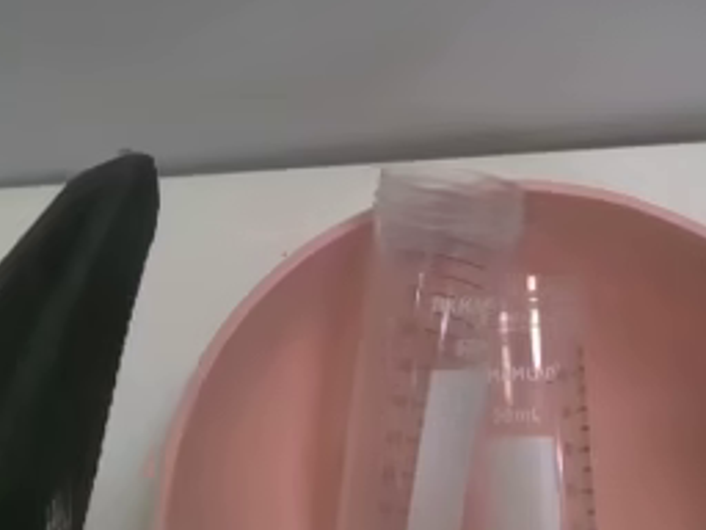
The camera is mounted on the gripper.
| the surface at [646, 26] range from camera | 25.6 cm |
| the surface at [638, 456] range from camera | 22.9 cm |
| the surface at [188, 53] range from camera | 24.7 cm |
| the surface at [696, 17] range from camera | 25.5 cm |
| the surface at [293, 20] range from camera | 23.9 cm |
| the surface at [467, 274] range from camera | 22.0 cm |
